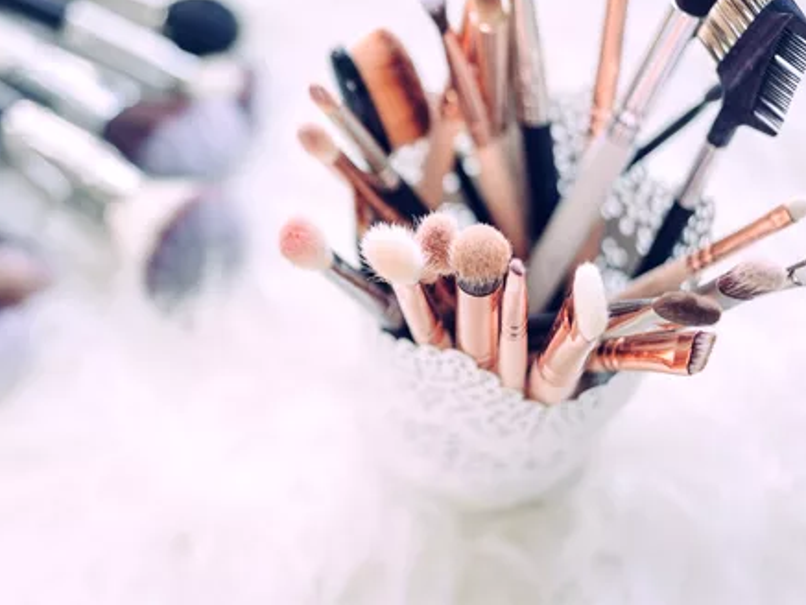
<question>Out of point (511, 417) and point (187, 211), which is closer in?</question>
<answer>Point (511, 417).</answer>
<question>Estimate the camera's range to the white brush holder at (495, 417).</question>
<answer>53 cm.</answer>
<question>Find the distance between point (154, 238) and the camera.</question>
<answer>65 cm.</answer>
